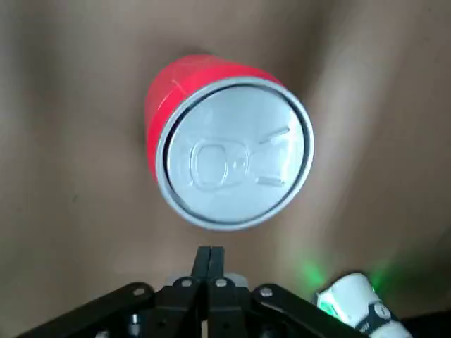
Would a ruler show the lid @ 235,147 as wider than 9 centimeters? Yes.
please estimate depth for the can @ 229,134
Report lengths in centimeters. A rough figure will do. 27
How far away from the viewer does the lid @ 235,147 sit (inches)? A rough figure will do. 11
